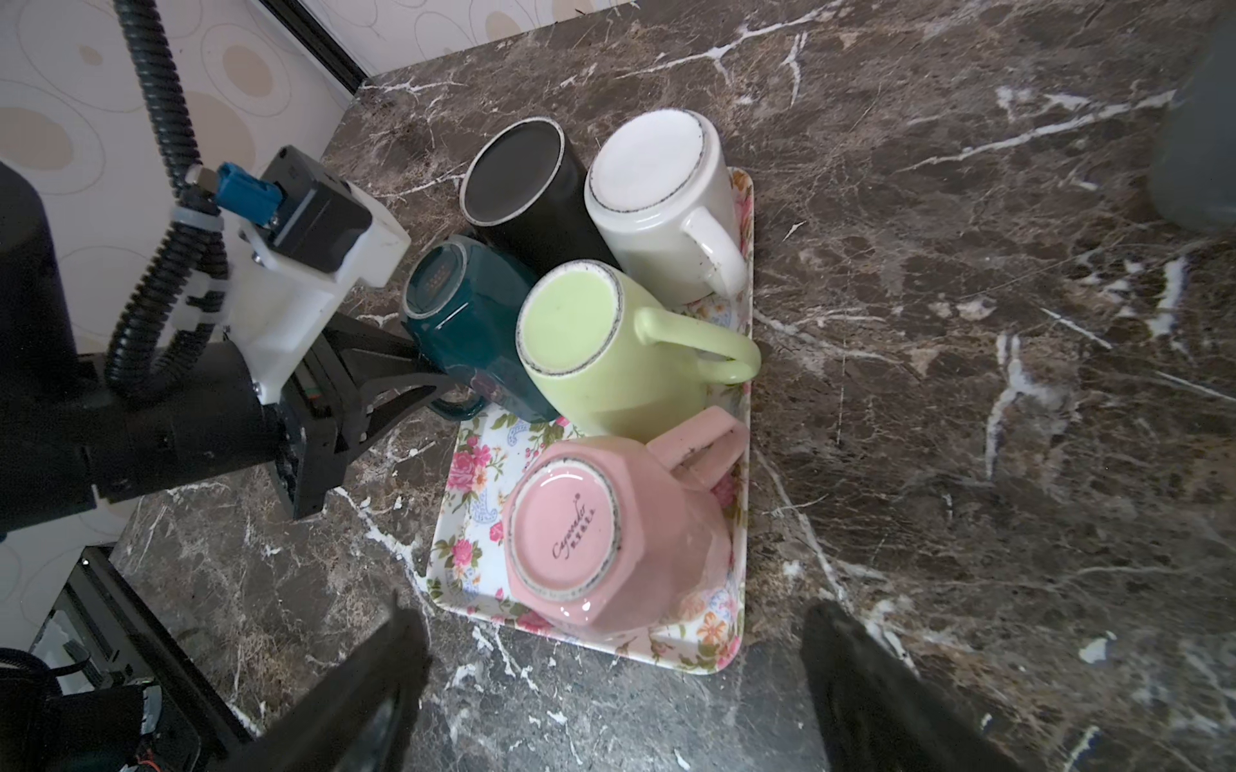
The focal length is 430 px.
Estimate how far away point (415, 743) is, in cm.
27.8
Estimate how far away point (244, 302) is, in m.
0.176
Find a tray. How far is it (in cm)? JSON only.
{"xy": [697, 644], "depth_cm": 22.6}
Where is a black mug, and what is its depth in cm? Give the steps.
Location: (521, 191)
Endpoints: (476, 228), (583, 190)
Size in the image = sqrt((583 - 476)^2 + (228 - 190)^2) = 114 px
Real size ≈ 6.8 cm
Depth = focal length * real size / size in the image = 430 * 6.8 / 114 = 25.6 cm
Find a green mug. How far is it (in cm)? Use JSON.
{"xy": [615, 365], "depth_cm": 19.5}
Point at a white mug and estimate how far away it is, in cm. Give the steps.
Location: (658, 199)
Endpoints: (594, 221), (732, 197)
Size in the image = sqrt((732 - 594)^2 + (221 - 197)^2) = 140 px
Real size ≈ 8.0 cm
Depth = focal length * real size / size in the image = 430 * 8.0 / 140 = 24.6 cm
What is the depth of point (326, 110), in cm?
71.0
